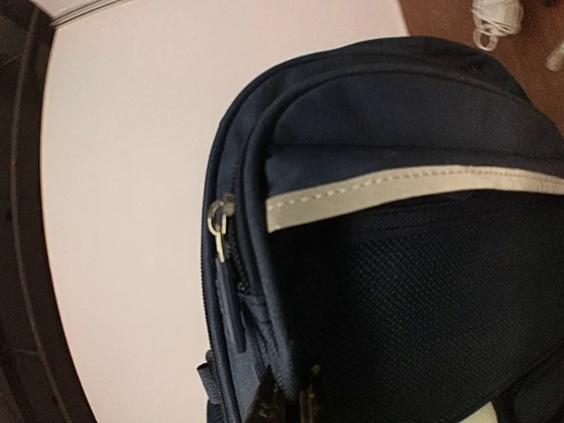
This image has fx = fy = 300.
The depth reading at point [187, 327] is 61.3 centimetres.
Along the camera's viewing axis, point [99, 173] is 59.6 centimetres out.
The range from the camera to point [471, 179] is 10.3 centimetres.
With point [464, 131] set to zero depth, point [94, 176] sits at 48.2 centimetres.
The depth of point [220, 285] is 9.6 centimetres.
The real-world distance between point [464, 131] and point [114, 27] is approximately 85.0 centimetres.
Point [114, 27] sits 57.4 centimetres from the camera.
